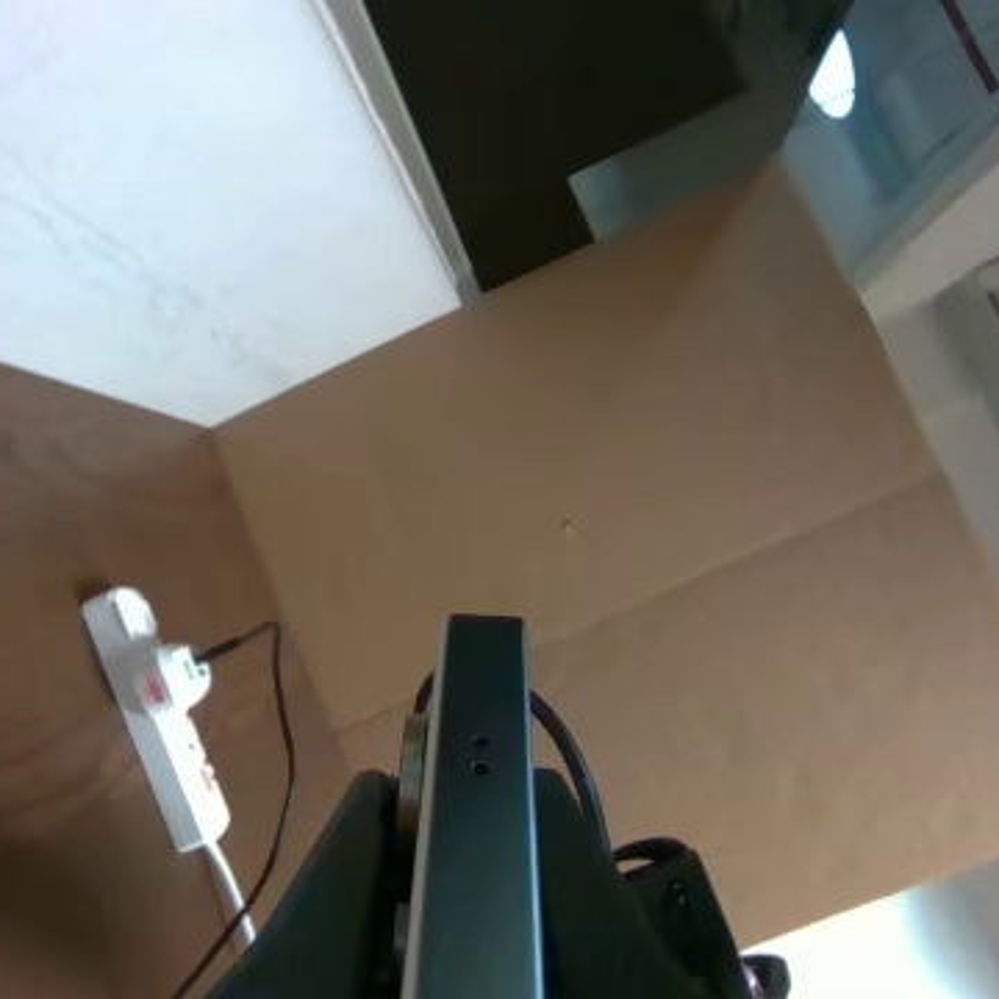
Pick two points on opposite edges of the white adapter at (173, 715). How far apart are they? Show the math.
True span ~ 20.5 cm
Opposite edges: (121, 588), (222, 832)
Span in pixels = sqrt((222 - 121)**2 + (832 - 588)**2) = 264 px
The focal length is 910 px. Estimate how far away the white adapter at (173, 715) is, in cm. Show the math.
Distance = focal length * true span / span in pixels = 910 * 20.5 / 264 = 70.7 cm
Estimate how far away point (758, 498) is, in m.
1.017
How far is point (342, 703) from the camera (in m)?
1.108
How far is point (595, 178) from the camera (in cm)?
105.5
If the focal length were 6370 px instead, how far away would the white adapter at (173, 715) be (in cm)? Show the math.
Distance = focal length * true span / span in pixels = 6370 * 20.5 / 264 = 494.6 cm
